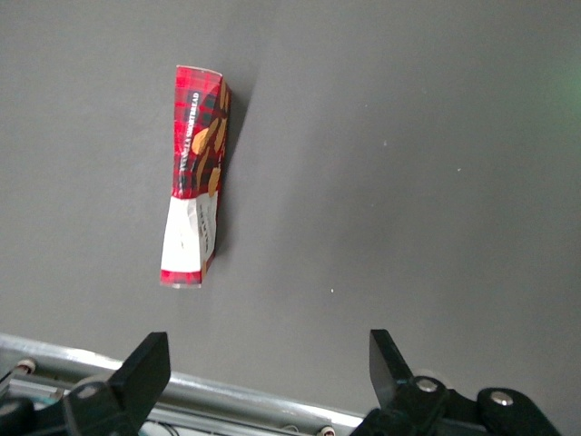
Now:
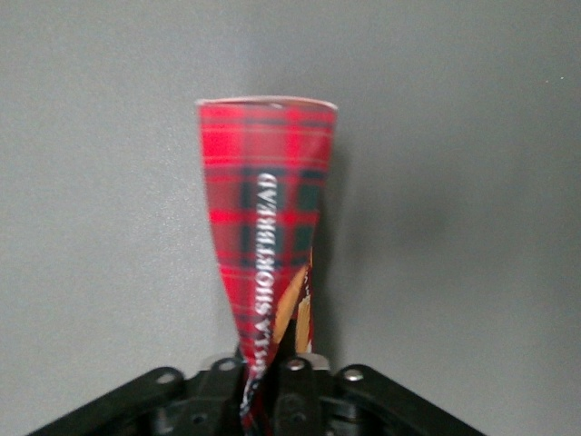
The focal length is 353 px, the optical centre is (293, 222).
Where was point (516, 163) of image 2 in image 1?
[335, 139]
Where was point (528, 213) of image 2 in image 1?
[336, 165]
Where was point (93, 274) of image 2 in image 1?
[115, 132]
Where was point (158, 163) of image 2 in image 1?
[163, 86]
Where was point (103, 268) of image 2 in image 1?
[121, 130]
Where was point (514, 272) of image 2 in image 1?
[323, 192]
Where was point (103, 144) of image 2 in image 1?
[138, 69]
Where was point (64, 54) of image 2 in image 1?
[130, 19]
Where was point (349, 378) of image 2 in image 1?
on the gripper
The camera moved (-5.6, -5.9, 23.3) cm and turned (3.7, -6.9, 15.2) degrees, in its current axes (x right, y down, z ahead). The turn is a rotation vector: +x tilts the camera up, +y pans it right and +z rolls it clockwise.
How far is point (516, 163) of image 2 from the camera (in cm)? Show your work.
Same point in image 1: (335, 139)
Lens distortion: small
Without the rotation = (335, 139) rotated by (-3.7, 6.9, -15.2) degrees = (357, 148)
Shift in x = 357 - 516 = -159 px
Pixels from centre = 357 - 293 = 64 px
Depth = (focal length * move right - pixels from centre * move ahead) / shift = (353 * (-5.6) - 64 * 23.3) / (-159) = (-1976.8 - 1491.2) / (-159) = -3468 / (-159) = 21.8 cm
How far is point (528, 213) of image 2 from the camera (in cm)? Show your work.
Same point in image 1: (336, 165)
Lens distortion: small
Without the rotation = (336, 165) rotated by (-3.7, 6.9, -15.2) degrees = (365, 172)
Shift in x = 365 - 528 = -163 px
Pixels from centre = 365 - 293 = 72 px
Depth = (focal length * move right - pixels from centre * move ahead) / shift = (353 * (-5.6) - 72 * 23.3) / (-163) = (-1976.8 - 1677.6) / (-163) = -3654.4 / (-163) = 22.4 cm
